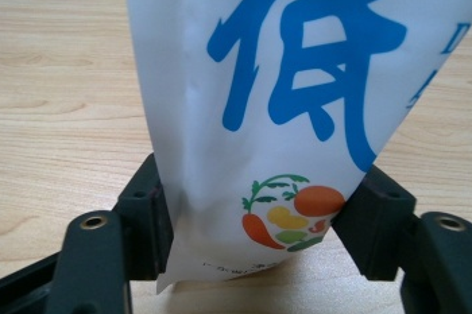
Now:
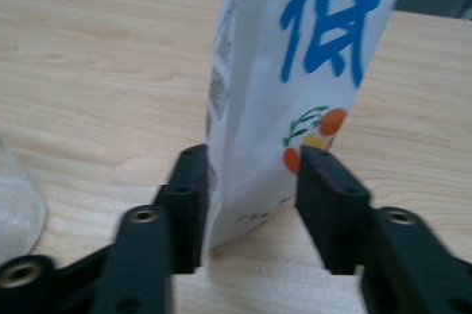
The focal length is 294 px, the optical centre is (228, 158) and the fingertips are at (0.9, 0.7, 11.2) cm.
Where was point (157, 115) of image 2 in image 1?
[62, 157]
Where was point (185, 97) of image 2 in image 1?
[98, 130]
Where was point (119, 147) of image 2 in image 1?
[12, 208]
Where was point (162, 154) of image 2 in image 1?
[64, 210]
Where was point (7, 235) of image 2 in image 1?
out of view
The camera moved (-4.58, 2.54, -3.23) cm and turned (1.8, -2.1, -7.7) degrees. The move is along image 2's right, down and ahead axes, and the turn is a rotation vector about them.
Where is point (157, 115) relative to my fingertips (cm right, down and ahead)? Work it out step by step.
In image 1: (62, 157)
Lens distortion: small
Without the rotation = (62, 157) rotated by (-1.8, 2.1, 7.7) degrees = (77, 145)
Shift in x = 77 − 157 = -80 px
Pixels from centre = 77 − 228 = -151 px
Depth = (focal length × move right − pixels from centre × move ahead) / shift = (294 × (-4.58) − (-151) × (-3.23)) / (-80) = (-1346.52 − 487.73) / (-80) = -1834.25 / (-80) = 22.9 cm
Right of the camera = (x − centre x) × depth / focal length = (157 − 228) × 22.9 / 294 = -5.5 cm
Down from the camera = (y − centre y) × depth / focal length = (115 − 158) × 22.9 / 294 = -3.3 cm
From the fingertips = (right, down, depth) − fingertips = (-5.5, -3.3, 22.9) − (0.9, 0.7, 11.2) = (-6.4, -4.0, 11.7) cm
Between the fingers? no
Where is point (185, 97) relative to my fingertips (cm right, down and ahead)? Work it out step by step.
In image 1: (98, 130)
Lens distortion: small
Without the rotation = (98, 130) rotated by (-1.8, 2.1, 7.7) degrees = (115, 124)
Shift in x = 115 − 185 = -70 px
Pixels from centre = 115 − 228 = -113 px
Depth = (focal length × move right − pixels from centre × move ahead) / shift = (294 × (-4.58) − (-113) × (-3.23)) / (-70) = (-1346.52 − 364.99) / (-70) = -1711.51 / (-70) = 24.5 cm
Right of the camera = (x − centre x) × depth / focal length = (185 − 228) × 24.5 / 294 = -3.6 cm
Down from the camera = (y − centre y) × depth / focal length = (97 − 158) × 24.5 / 294 = -5.1 cm
From the fingertips = (right, down, depth) − fingertips = (-3.6, -5.1, 24.5) − (0.9, 0.7, 11.2) = (-4.5, -5.8, 13.3) cm
Between the fingers? no
